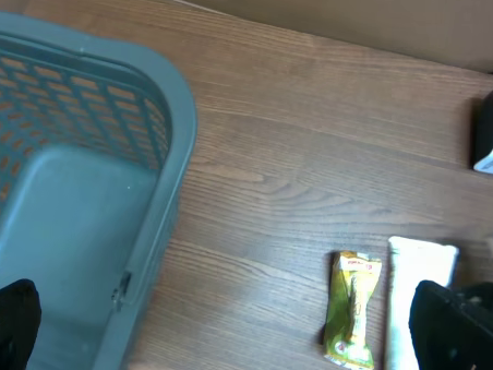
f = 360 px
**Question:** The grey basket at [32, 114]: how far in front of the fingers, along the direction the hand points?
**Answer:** 34.0 centimetres

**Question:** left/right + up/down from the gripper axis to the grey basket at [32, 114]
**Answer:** left 22.4 centimetres, down 4.9 centimetres

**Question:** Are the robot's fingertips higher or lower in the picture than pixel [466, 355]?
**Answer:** higher

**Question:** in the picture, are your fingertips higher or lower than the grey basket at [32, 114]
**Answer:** lower

